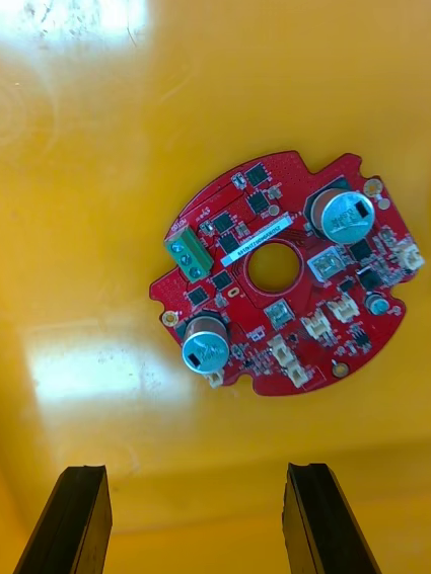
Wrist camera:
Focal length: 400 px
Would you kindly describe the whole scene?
A circuit board with a round hole through it lies on a shiny yellow-orange surface that shows bright reflections. The board carries chips, connectors and other electronic components. Two dark gripper fingers reach in from the bottom edge of the photo.

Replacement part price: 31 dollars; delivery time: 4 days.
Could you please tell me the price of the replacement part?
The replacement part costs 31 dollars.

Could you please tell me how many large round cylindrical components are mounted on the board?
Two

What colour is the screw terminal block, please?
The screw terminal block is green.

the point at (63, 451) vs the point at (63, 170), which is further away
The point at (63, 451).

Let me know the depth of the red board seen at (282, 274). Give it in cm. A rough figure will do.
15 cm.

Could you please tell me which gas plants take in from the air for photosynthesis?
Carbon dioxide

